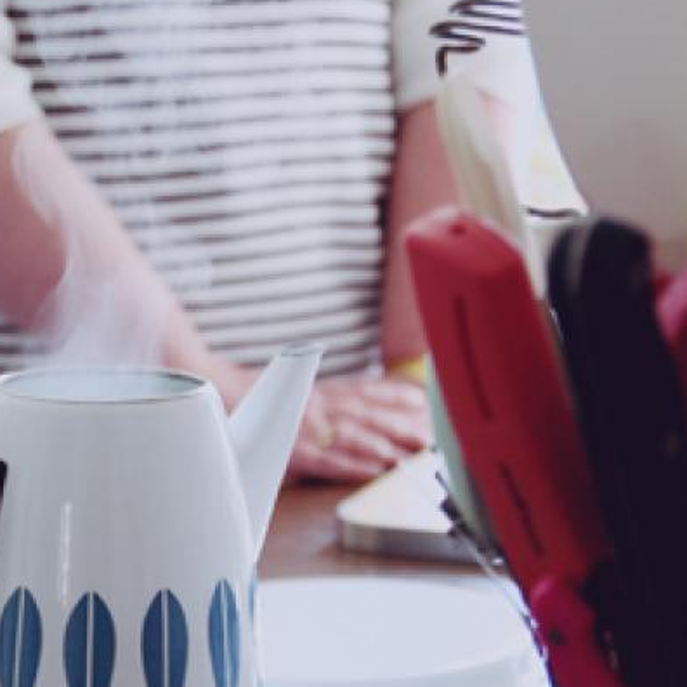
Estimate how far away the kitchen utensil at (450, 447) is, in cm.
50.3
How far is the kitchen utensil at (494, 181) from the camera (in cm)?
48.5
